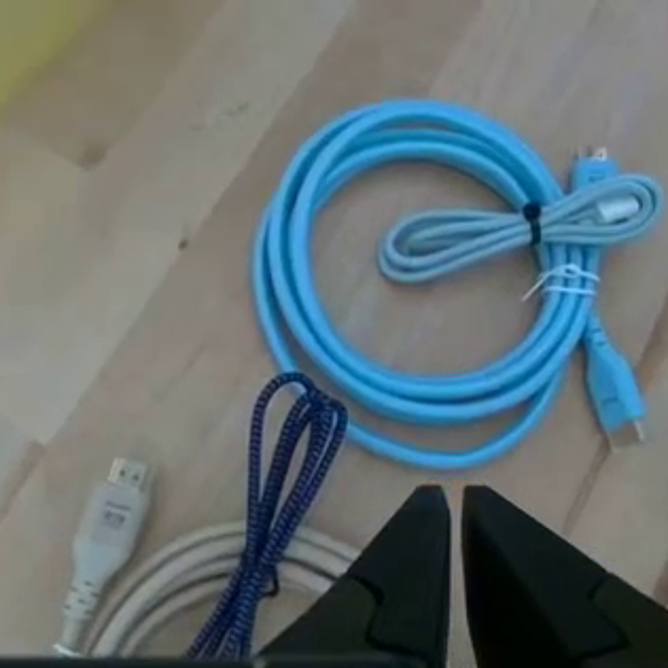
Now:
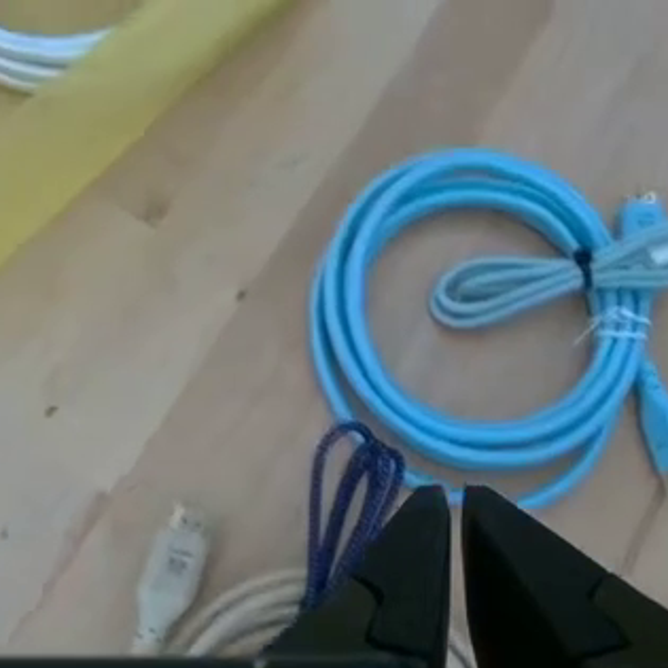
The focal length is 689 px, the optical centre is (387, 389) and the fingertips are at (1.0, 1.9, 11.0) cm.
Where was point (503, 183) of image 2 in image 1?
[453, 135]
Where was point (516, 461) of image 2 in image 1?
[463, 415]
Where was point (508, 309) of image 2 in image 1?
[456, 263]
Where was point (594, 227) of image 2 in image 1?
[545, 182]
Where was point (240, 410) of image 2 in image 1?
[182, 361]
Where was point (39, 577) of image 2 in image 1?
out of view
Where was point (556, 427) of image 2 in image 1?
[503, 381]
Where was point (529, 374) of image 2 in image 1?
[476, 328]
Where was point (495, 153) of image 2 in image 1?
[445, 105]
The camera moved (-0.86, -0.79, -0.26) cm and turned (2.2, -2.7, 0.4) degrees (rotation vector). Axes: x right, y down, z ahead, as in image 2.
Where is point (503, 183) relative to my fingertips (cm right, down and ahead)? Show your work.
Same point in image 1: (453, 135)
Lens distortion: small
With the camera's turn undone = (453, 135) rotated by (-2.2, 2.7, -0.4) degrees = (483, 163)
Parallax in x = 483 - 503 = -20 px
Pixels from centre = 483 - 387 = 96 px
Depth = (focal length · move right - pixels from centre · move ahead) / parallax = (689 · (-0.86) - 96 · (-0.26)) / (-20) = (-592.54 - (-24.96)) / (-20) = -567.58 / (-20) = 28.4 cm
Right of the camera = (x - centre x) · depth / focal length = (503 - 387) · 28.4 / 689 = 4.8 cm
Down from the camera = (y - centre y) · depth / focal length = (183 - 389) · 28.4 / 689 = -8.5 cm
From the fingertips = (right, down, depth) - fingertips = (4.8, -8.5, 28.4) - (1.0, 1.9, 11.0) = (3.8, -10.4, 17.4) cm
Between the fingers? no
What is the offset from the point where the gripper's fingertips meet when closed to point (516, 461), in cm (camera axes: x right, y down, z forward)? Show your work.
Same point in image 1: (463, 415)
Lens distortion: small
With the camera's turn undone = (463, 415) rotated by (-2.2, 2.7, -0.4) degrees = (497, 441)
Parallax in y = 441 - 461 = -20 px
Pixels from centre = 441 - 389 = 52 px
Depth = (focal length · move down - pixels from centre · move ahead) / parallax = (689 · (-0.79) - 52 · (-0.26)) / (-20) = (-544.31 - (-13.52)) / (-20) = -530.79 / (-20) = 26.5 cm
Right of the camera = (x - centre x) · depth / focal length = (516 - 387) · 26.5 / 689 = 5.0 cm
Down from the camera = (y - centre y) · depth / focal length = (461 - 389) · 26.5 / 689 = 2.8 cm
From the fingertips = (right, down, depth) - fingertips = (5.0, 2.8, 26.5) - (1.0, 1.9, 11.0) = (4.0, 0.9, 15.5) cm
Between the fingers? no
